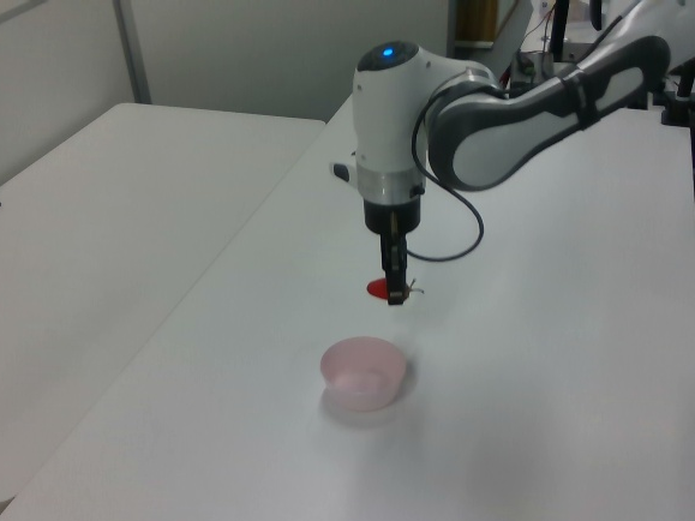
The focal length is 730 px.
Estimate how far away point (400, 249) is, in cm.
95.2
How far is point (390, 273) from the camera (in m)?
0.94
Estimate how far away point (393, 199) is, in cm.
89.7
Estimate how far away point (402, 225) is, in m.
0.93
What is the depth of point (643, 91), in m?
0.76
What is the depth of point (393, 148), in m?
0.85
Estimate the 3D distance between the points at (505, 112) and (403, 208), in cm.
20.1
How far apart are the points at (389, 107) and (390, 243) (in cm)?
19.4
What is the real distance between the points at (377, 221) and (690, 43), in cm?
39.2
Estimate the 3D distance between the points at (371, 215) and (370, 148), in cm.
10.2
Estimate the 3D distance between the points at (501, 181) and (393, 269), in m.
0.20
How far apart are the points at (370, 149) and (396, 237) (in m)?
0.13
